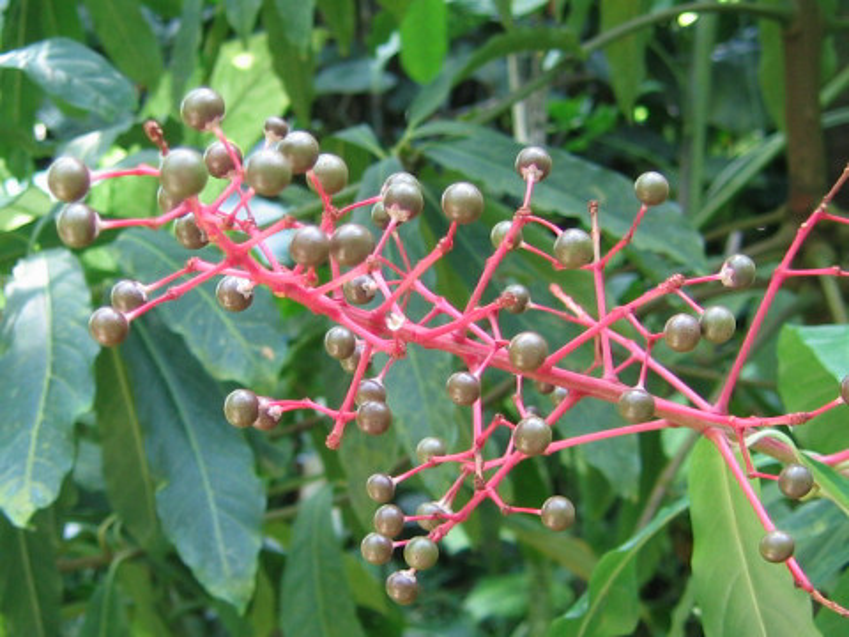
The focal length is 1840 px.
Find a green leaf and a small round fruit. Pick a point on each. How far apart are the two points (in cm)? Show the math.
Green leaf: pixel (195, 464), depth ≈ 45.8 cm
Small round fruit: pixel (183, 174), depth ≈ 28.5 cm
Gap across the image ≈ 6.2 cm
Depth gap = 45.8 − 28.5 = 17.3 cm
Straight-line distance = √(gap across the image² + depth gap²) = √(6.2² + 17.3²) = 18.4 cm
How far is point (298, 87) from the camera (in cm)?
60.7
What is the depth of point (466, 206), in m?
0.310
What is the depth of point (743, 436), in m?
0.333
